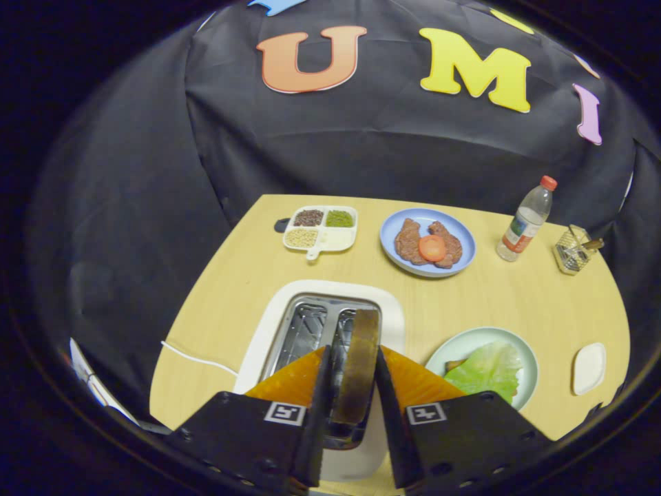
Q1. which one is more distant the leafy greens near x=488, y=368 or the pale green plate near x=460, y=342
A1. The more distant is the pale green plate.

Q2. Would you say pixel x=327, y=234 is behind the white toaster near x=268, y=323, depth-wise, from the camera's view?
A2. Yes.

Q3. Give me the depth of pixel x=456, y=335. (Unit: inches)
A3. Depth: 10.1 in.

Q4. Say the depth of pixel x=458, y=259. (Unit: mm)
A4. Pixel x=458, y=259 sits about 384 mm away.

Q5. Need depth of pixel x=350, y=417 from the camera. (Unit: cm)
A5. 7.5 cm.

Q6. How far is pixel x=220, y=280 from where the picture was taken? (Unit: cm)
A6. 40.8 cm or so.

